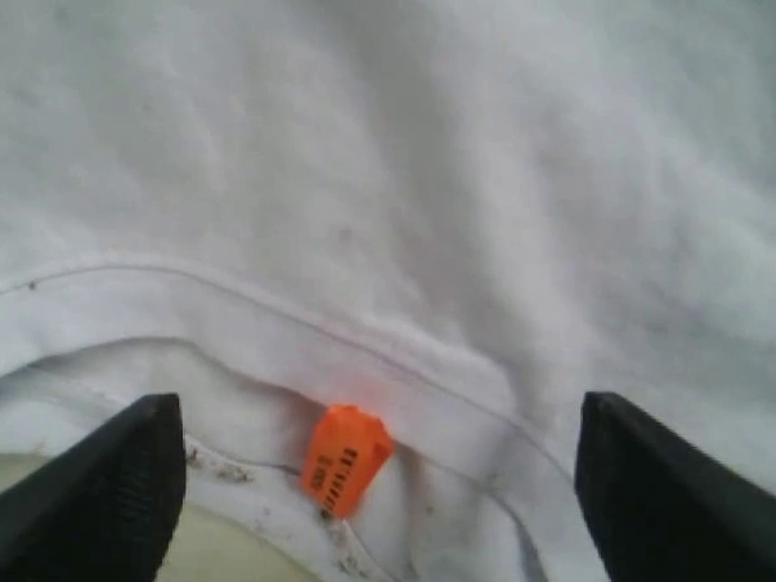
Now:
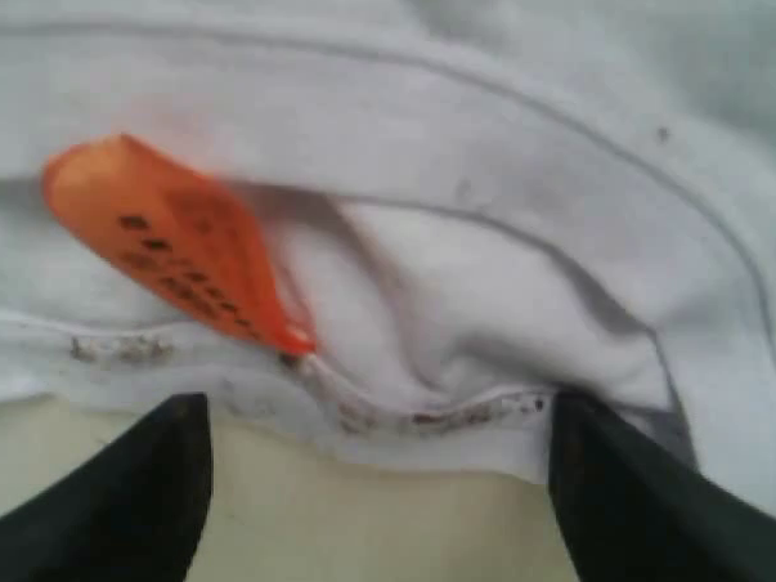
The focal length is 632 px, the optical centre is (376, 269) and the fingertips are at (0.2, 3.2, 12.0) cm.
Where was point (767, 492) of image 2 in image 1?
out of view
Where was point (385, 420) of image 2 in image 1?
[373, 578]
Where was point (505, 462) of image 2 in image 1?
out of view
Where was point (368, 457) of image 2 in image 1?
out of view
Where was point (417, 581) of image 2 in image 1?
out of view
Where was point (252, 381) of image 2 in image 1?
[287, 516]
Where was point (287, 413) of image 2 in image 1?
[300, 543]
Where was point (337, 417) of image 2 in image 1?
[340, 561]
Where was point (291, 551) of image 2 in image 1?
out of view
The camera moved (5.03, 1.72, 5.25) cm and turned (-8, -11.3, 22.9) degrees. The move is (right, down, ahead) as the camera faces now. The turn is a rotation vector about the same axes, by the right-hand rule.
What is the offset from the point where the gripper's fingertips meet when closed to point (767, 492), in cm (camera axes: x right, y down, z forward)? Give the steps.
In image 1: out of view, so can't triangulate
Depth by eye ≈ 10.0 cm
Right of the camera = (x - centre x) · depth / focal length = (767 - 376) · 10.0 / 632 = 6.2 cm
Down from the camera = (y - centre y) · depth / focal length = (492 - 269) · 10.0 / 632 = 3.5 cm
From the fingertips = (right, down, depth) - fingertips = (6.2, 3.5, 10.0) - (0.2, 3.2, 12.0) = (6.0, 0.3, -2.0) cm
Between the fingers? no
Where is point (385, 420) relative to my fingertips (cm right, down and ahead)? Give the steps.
In image 1: (373, 578)
Lens distortion: small
Corrected for the turn = (373, 578) rotated by (8, 11.3, -22.9) degrees = (595, 439)
Parallax in x = 595 - 385 = 210 px
Pixels from centre = 595 - 376 = 219 px
Depth = (focal length · move right - pixels from centre · move ahead) / parallax = (632 · 5.03 - 219 · 5.25) / 210 = (3178.96 - 1149.75) / 210 = 2029.21 / 210 = 9.7 cm
Right of the camera = (x - centre x) · depth / focal length = (385 - 376) · 9.7 / 632 = 0.1 cm
Down from the camera = (y - centre y) · depth / focal length = (420 - 269) · 9.7 / 632 = 2.3 cm
From the fingertips = (right, down, depth) - fingertips = (0.1, 2.3, 9.7) - (0.2, 3.2, 12.0) = (-0.1, -0.9, -2.3) cm
Between the fingers? maybe
